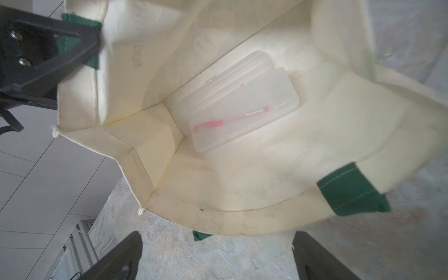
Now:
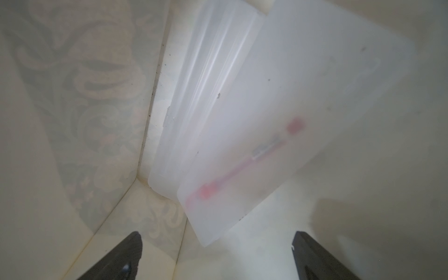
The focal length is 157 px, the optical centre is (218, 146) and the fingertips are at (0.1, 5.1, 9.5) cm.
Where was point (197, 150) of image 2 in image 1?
[219, 102]
